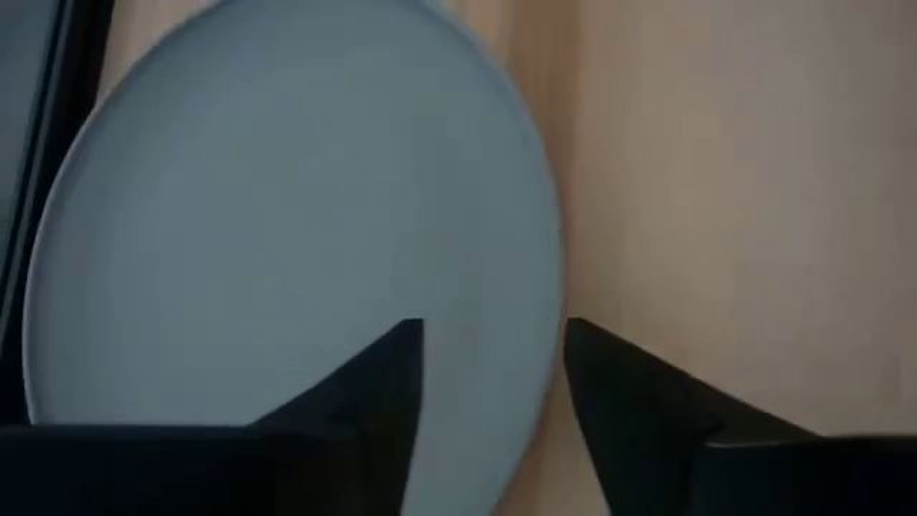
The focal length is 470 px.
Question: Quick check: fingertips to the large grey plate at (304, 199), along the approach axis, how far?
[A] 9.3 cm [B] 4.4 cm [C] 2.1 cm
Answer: [A] 9.3 cm

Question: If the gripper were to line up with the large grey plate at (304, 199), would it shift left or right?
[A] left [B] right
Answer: [A] left

